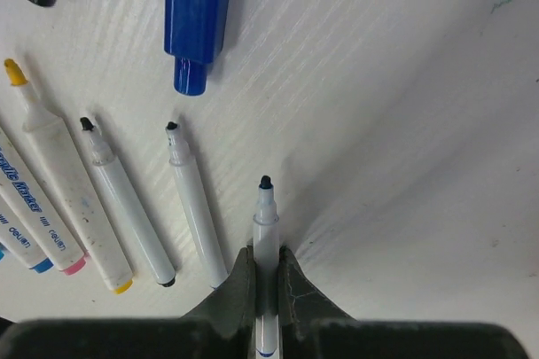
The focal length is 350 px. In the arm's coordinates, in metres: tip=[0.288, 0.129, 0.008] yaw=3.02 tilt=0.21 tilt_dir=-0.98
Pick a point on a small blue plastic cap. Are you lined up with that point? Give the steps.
Small blue plastic cap: pixel (190, 77)
Spot straight below the gripper: (269, 252)
Offset right in the image ≈ -0.021 m
Offset up in the image ≈ 0.077 m
Image right, in the arm's axes = (cos(yaw), sin(yaw)) = (cos(3.02), sin(3.02)) = (-0.993, 0.121)
Image up, in the arm's axes = (-sin(yaw), cos(yaw)) = (-0.121, -0.993)
Move = offset right × image right + offset up × image up = -0.021 × (-0.993, 0.121) + 0.077 × (-0.121, -0.993) = (0.012, -0.079) m
Goal = tip + move = (0.288, 0.129) + (0.012, -0.079) = (0.300, 0.050) m
Distance to move = √(0.012² + (-0.079)²) = 0.080 m
Lined up (within 0.02 m)? 0.080 ≥ 0.02, so no
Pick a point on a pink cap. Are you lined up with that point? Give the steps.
Pink cap: pixel (80, 263)
Spot straight below the gripper: (269, 252)
Offset right in the image ≈ -0.093 m
Offset up in the image ≈ -0.018 m
Image right, in the arm's axes = (cos(yaw), sin(yaw)) = (cos(3.02), sin(3.02)) = (-0.993, 0.121)
Image up, in the arm's axes = (-sin(yaw), cos(yaw)) = (-0.121, -0.993)
Move = offset right × image right + offset up × image up = -0.093 × (-0.993, 0.121) + (-0.018) × (-0.121, -0.993) = (0.095, 0.007) m
Goal = tip + move = (0.288, 0.129) + (0.095, 0.007) = (0.383, 0.136) m
Distance to move = √(0.095² + 0.007²) = 0.095 m
Lined up (within 0.02 m)? 0.095 ≥ 0.02, so no
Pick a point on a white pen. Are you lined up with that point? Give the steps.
White pen: pixel (182, 159)
Spot straight below the gripper: (269, 252)
Offset right in the image ≈ -0.029 m
Offset up in the image ≈ 0.048 m
Image right, in the arm's axes = (cos(yaw), sin(yaw)) = (cos(3.02), sin(3.02)) = (-0.993, 0.121)
Image up, in the arm's axes = (-sin(yaw), cos(yaw)) = (-0.121, -0.993)
Move = offset right × image right + offset up × image up = -0.029 × (-0.993, 0.121) + 0.048 × (-0.121, -0.993) = (0.023, -0.051) m
Goal = tip + move = (0.288, 0.129) + (0.023, -0.051) = (0.311, 0.078) m
Distance to move = √(0.023² + (-0.051)²) = 0.056 m
Lined up (within 0.02 m)? 0.056 ≥ 0.02, so no
